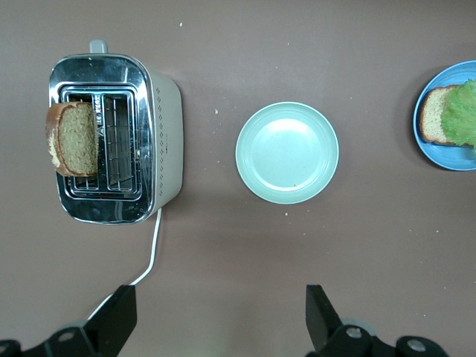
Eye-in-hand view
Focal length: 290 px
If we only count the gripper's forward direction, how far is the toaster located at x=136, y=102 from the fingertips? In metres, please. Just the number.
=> 0.255
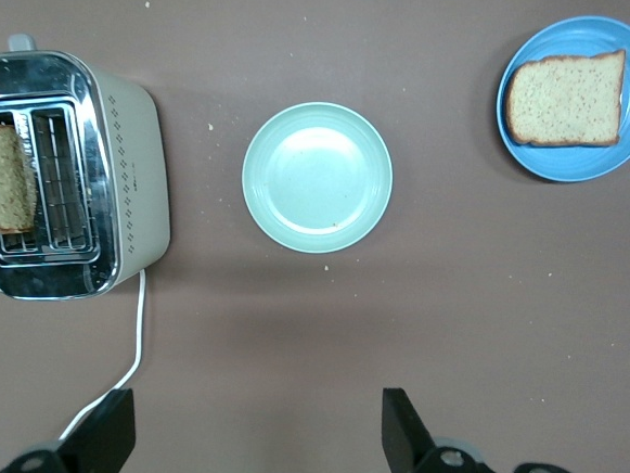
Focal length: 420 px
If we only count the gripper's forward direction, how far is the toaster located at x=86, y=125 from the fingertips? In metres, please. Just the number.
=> 0.256
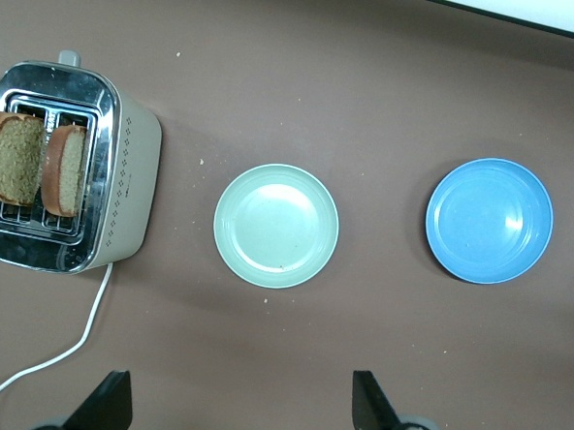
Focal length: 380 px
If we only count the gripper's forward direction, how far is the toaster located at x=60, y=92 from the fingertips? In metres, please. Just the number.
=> 0.291
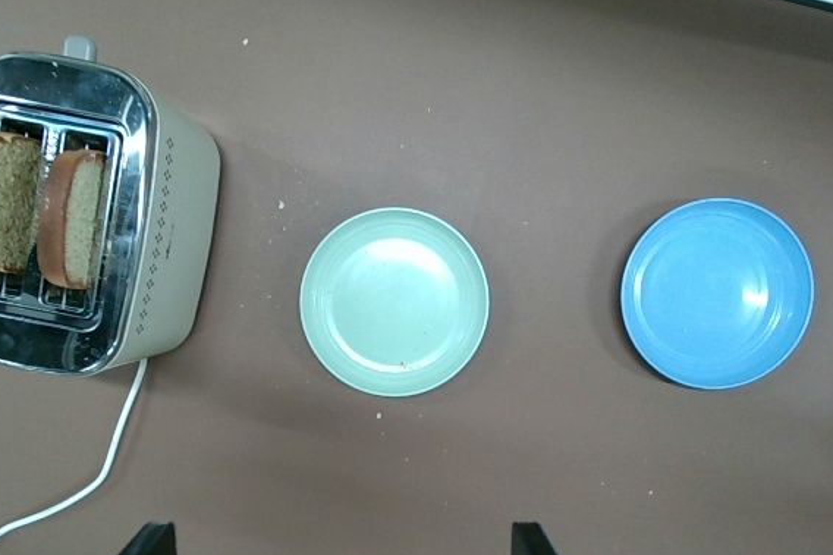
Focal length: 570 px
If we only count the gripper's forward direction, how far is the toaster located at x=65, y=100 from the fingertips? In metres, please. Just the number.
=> 0.290
